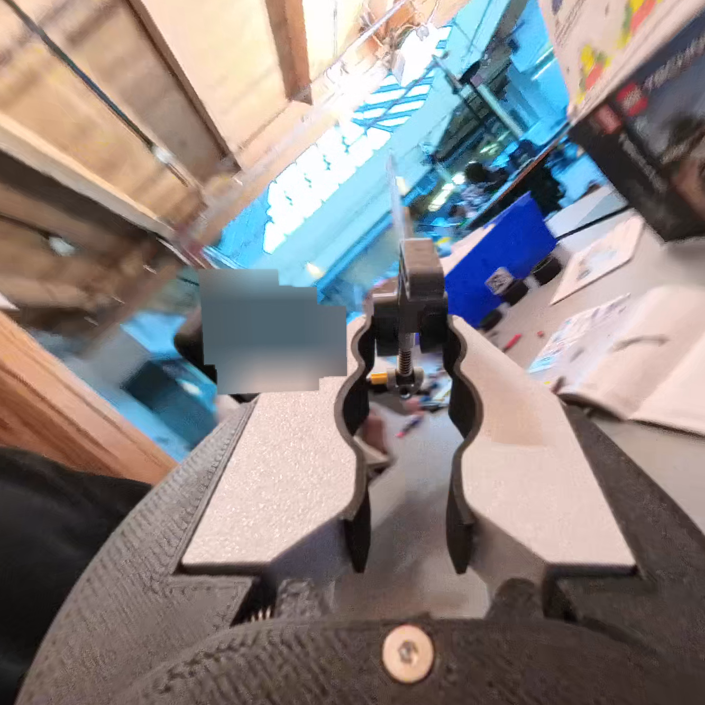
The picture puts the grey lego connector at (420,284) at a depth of 13 cm.
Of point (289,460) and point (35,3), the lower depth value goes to point (289,460).
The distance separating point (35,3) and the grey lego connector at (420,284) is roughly 372 cm.
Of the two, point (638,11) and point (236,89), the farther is point (236,89).
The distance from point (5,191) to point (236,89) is 228 cm.
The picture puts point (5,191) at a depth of 366 cm.
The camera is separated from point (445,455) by 40 cm.
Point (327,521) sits 7 cm from the camera.
